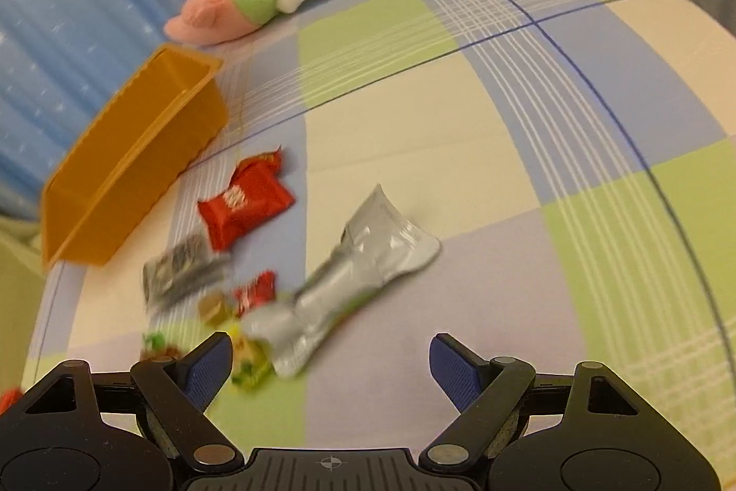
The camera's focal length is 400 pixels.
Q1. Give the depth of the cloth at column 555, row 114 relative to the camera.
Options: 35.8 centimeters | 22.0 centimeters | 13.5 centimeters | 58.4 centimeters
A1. 22.0 centimeters

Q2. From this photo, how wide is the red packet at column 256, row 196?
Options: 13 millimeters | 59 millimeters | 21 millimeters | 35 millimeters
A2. 35 millimeters

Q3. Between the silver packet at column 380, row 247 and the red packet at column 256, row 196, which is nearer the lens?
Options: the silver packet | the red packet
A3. the silver packet

